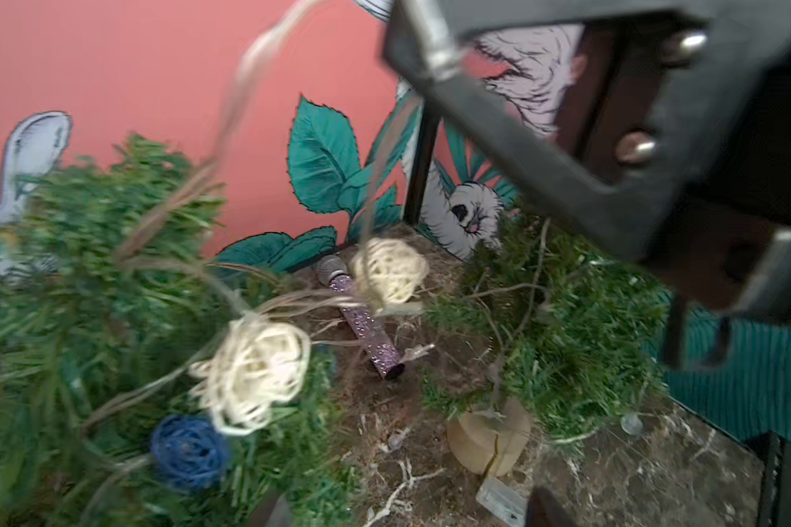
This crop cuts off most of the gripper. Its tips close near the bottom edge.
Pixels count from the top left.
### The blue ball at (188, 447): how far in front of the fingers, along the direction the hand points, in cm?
4.8 cm forward.

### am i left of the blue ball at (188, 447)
no

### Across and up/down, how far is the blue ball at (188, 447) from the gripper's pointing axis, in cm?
8.0 cm left and 3.4 cm down.

